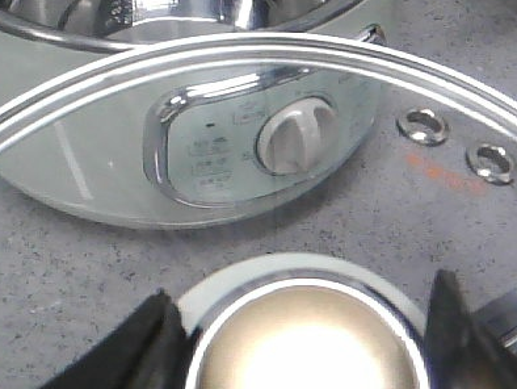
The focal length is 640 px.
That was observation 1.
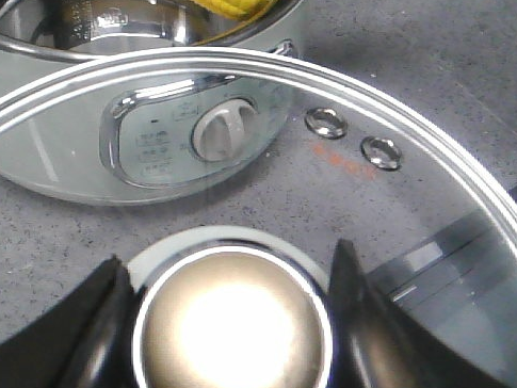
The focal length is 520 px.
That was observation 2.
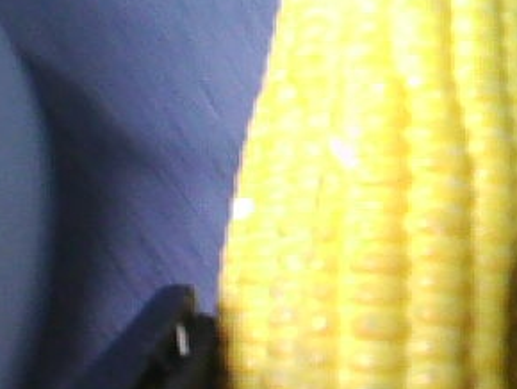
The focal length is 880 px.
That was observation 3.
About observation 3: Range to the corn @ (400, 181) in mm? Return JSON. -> {"answer_mm": 98}
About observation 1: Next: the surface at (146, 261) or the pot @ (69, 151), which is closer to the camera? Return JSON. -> {"answer": "pot @ (69, 151)"}
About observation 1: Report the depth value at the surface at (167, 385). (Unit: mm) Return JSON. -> {"answer_mm": 104}
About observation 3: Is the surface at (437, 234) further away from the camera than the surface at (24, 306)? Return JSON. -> {"answer": false}
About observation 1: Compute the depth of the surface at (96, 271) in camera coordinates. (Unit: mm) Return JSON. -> {"answer_mm": 341}
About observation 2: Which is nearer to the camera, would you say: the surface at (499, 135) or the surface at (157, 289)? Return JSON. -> {"answer": "surface at (157, 289)"}
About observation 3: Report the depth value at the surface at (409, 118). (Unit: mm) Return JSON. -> {"answer_mm": 102}
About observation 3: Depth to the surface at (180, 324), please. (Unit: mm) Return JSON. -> {"answer_mm": 101}
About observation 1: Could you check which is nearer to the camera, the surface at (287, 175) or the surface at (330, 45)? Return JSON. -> {"answer": "surface at (330, 45)"}
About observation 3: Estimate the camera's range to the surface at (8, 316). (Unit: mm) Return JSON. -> {"answer_mm": 246}
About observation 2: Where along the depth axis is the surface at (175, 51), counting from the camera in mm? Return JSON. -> {"answer_mm": 196}
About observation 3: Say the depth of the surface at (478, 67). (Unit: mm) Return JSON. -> {"answer_mm": 107}
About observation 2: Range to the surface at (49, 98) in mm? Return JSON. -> {"answer_mm": 180}
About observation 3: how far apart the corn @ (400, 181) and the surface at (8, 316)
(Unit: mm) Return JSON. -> {"answer_mm": 172}
